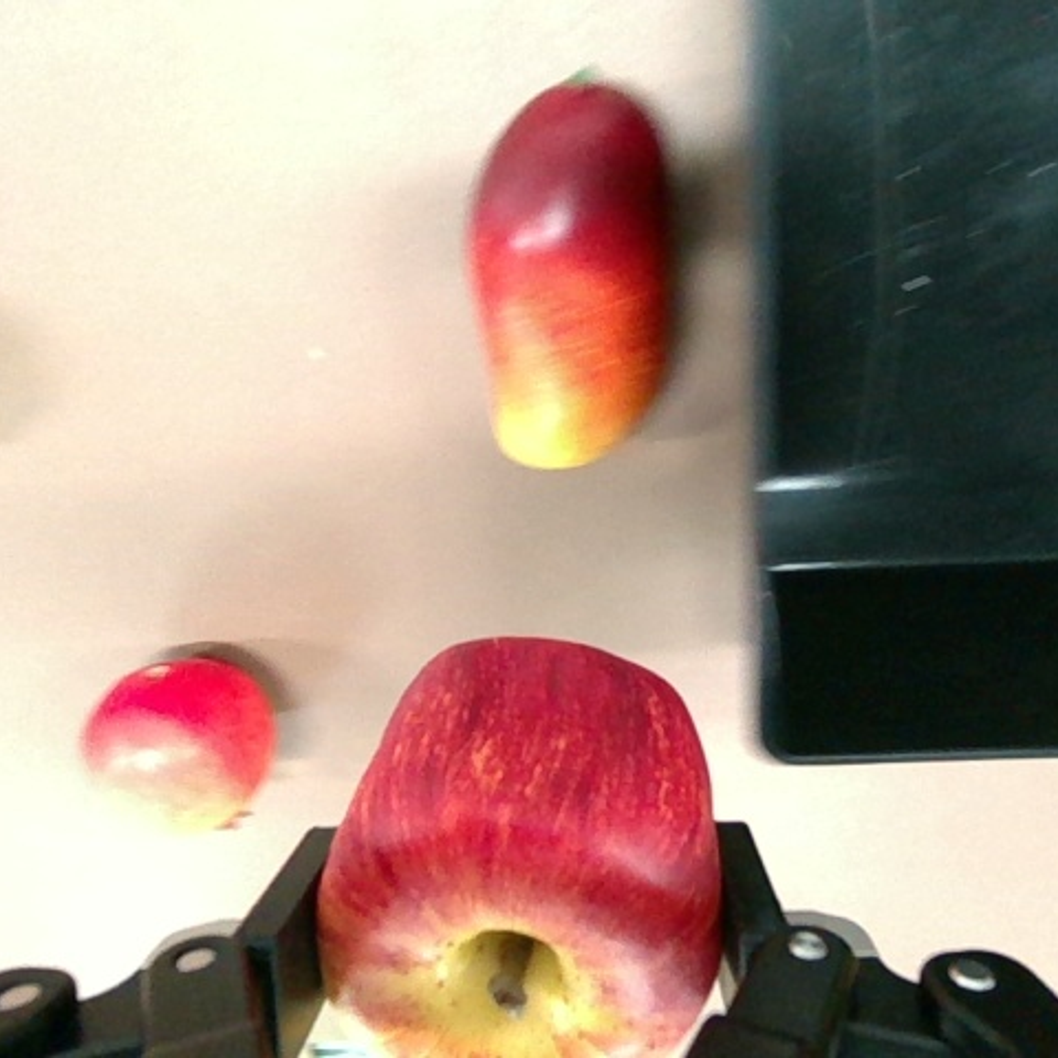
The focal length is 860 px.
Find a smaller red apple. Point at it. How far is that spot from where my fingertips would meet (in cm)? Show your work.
Where the fingertips would meet: pixel (530, 861), depth ≈ 16.4 cm
Smaller red apple: pixel (179, 741), depth ≈ 35.7 cm
Ahead = object depth − fingertip depth = 35.7 − 16.4 = 19.3 cm
Right of the fingertips ≈ -16.0 cm
Down from the fingertips ≈ 2.3 cm
Straight-line distance = √(ahead² + right² + down²) = √(19.3² + (-16.0)² + 2.3²) = 25.2 cm
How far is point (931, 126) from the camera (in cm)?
26.7
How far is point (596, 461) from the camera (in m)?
0.340
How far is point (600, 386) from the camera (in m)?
0.270
